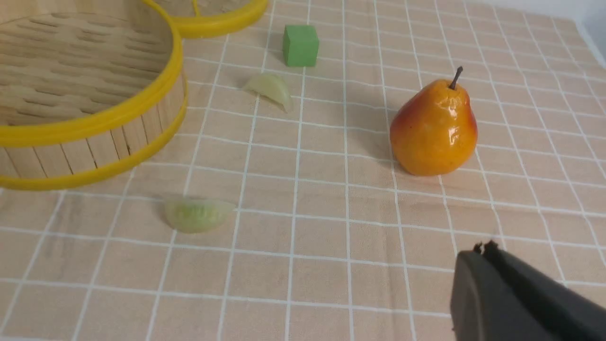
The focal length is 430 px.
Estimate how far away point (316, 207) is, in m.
0.385
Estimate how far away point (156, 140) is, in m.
0.392
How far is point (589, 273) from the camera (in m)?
0.381
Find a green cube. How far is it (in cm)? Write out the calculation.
Pixel: (301, 41)
Edges: (301, 25), (301, 66)
Span in pixels = 66 − 25 = 41 px
True span ≈ 4.7 cm
Depth = focal length × true span / span in pixels = 430 × 4.7 / 41 = 49.3 cm
